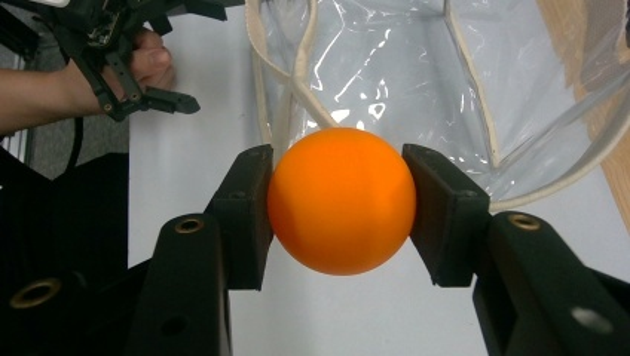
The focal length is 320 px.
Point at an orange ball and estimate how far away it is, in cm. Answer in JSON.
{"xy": [342, 189], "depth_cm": 8.7}
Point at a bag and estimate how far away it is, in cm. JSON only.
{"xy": [486, 80], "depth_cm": 35.4}
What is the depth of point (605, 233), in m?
0.309
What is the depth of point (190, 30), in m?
0.401
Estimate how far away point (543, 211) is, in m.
0.318
